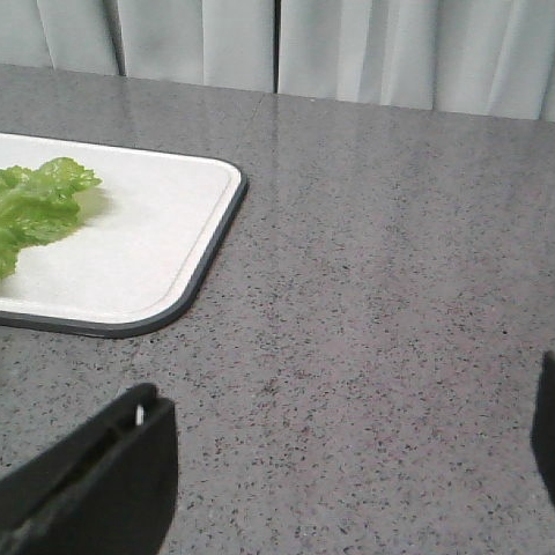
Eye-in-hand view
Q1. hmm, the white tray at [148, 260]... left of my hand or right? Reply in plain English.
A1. For the white tray at [148, 260], it's left.

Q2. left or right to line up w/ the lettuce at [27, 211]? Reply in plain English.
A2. Left, that's it.

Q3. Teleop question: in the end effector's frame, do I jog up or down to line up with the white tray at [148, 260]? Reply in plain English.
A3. You'd move down.

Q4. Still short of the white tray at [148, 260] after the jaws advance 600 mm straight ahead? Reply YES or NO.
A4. NO

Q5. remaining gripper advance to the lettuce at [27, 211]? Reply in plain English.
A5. It's 314 mm.

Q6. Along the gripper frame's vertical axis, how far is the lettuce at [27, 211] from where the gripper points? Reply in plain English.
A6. It's 42 mm down.

